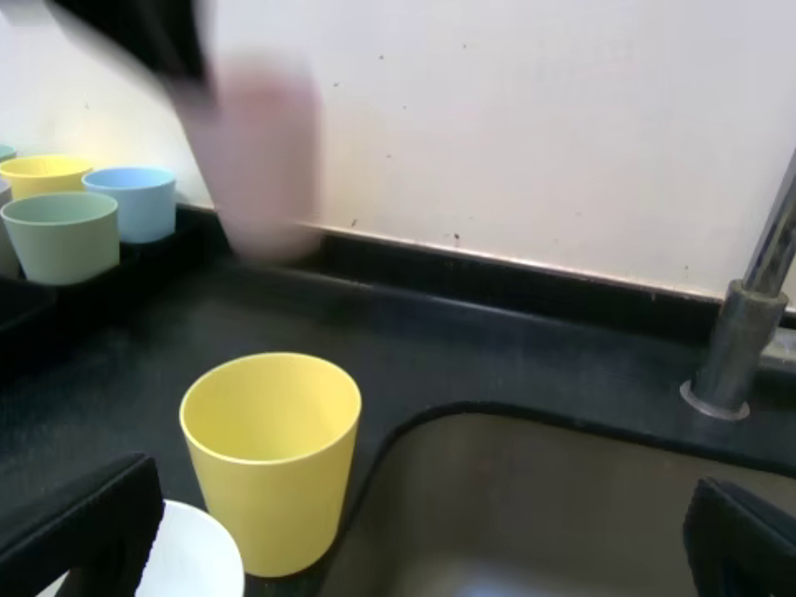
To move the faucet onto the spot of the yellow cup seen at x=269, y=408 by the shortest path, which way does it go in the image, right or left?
left
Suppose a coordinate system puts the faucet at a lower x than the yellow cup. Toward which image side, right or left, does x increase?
left
